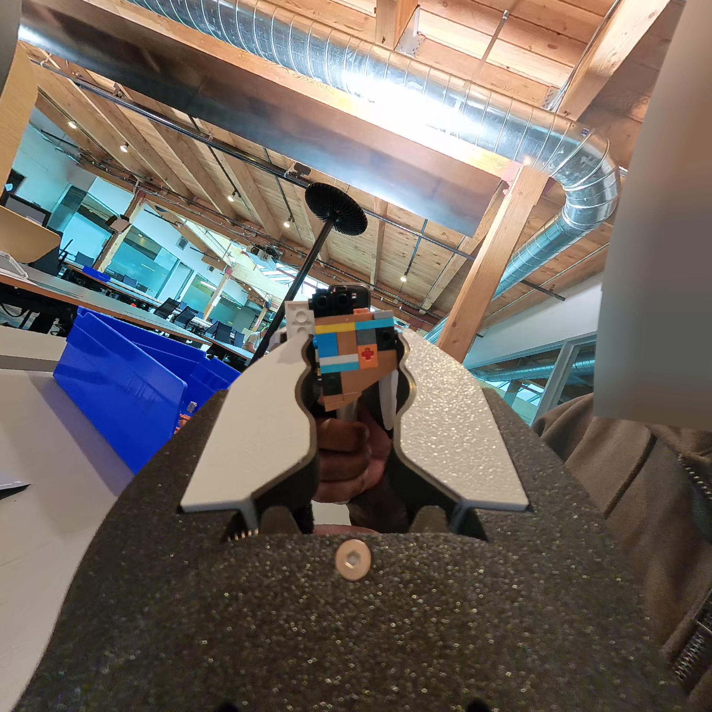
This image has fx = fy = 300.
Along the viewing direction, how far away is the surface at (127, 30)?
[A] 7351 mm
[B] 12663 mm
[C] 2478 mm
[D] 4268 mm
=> [C] 2478 mm
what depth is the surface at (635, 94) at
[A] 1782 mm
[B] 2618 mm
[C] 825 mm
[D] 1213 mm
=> [A] 1782 mm
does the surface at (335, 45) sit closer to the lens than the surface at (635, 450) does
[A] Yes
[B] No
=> [B] No
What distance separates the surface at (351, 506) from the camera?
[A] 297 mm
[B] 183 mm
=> [A] 297 mm
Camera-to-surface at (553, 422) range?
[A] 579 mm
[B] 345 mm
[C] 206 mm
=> [B] 345 mm
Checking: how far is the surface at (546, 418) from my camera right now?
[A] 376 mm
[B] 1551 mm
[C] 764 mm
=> [A] 376 mm
